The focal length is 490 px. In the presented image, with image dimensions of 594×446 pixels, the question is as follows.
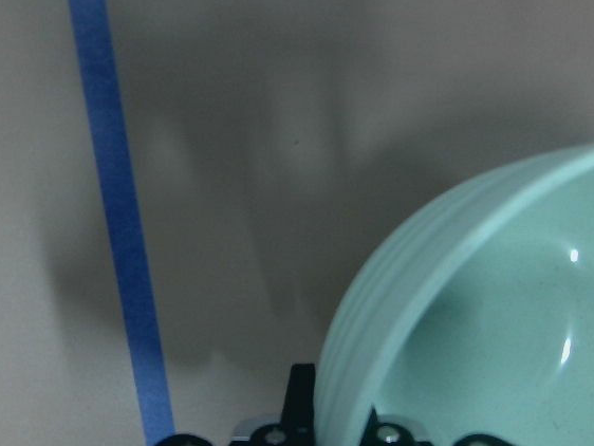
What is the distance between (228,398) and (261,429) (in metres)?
0.052

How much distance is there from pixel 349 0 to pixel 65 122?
0.305 ft

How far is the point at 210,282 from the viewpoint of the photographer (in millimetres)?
158

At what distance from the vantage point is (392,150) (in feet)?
0.535

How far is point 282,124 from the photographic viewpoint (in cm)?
15.4

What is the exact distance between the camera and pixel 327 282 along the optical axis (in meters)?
0.166

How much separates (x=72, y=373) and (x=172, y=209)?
6.2 centimetres

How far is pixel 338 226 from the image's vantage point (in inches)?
6.45

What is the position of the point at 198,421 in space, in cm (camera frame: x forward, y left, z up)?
(16.7, 3.4, -6.8)

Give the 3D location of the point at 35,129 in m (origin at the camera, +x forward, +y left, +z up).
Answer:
(0.139, 0.075, 0.027)

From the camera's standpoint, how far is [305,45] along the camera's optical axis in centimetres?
15.1

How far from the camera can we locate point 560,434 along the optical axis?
0.546 feet

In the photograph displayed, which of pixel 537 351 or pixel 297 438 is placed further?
pixel 537 351

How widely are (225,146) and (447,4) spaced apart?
84 millimetres

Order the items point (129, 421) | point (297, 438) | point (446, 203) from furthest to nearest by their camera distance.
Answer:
1. point (129, 421)
2. point (446, 203)
3. point (297, 438)

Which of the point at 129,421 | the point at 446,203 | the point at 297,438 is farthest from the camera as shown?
the point at 129,421

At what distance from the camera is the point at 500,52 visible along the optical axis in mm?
164

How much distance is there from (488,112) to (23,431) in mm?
186

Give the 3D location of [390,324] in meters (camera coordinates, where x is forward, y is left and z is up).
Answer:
(0.111, -0.021, -0.023)

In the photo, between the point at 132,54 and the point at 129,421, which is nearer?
the point at 132,54

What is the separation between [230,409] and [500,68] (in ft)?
0.483

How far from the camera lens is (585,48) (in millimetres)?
171
